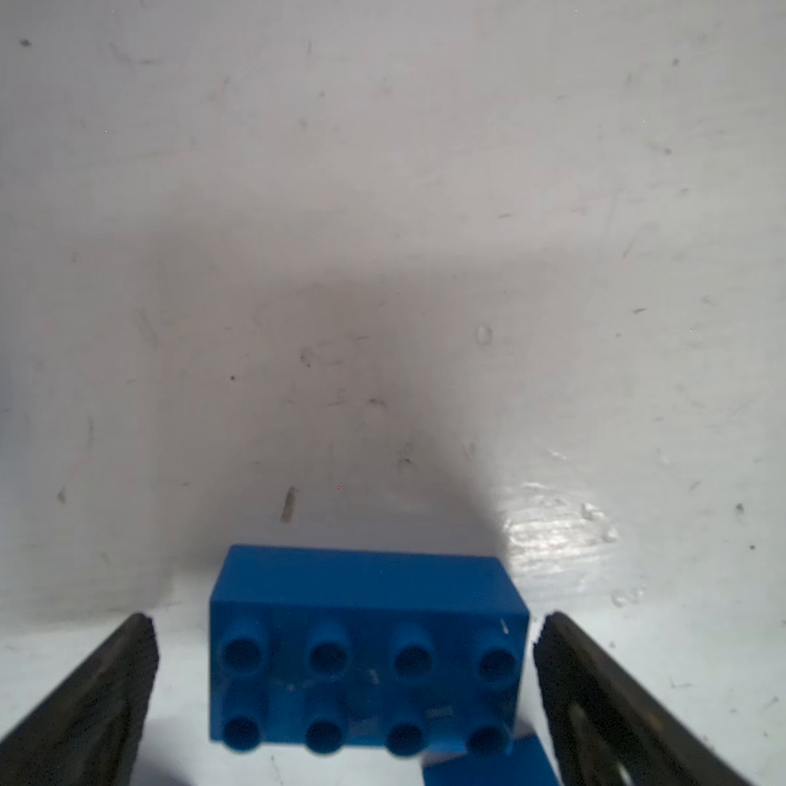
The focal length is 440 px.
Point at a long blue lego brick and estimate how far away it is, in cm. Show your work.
Pixel: (367, 653)
Opposite edges: (209, 647), (524, 657)
Apparent span = sqrt((524 - 209)^2 + (657 - 647)^2) = 315 px
True span ≈ 6.0 cm
Distance = focal length * true span / apparent span = 440 * 6.0 / 315 = 8.4 cm
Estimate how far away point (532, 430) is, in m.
0.10
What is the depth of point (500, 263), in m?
0.09
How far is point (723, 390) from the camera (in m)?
0.10
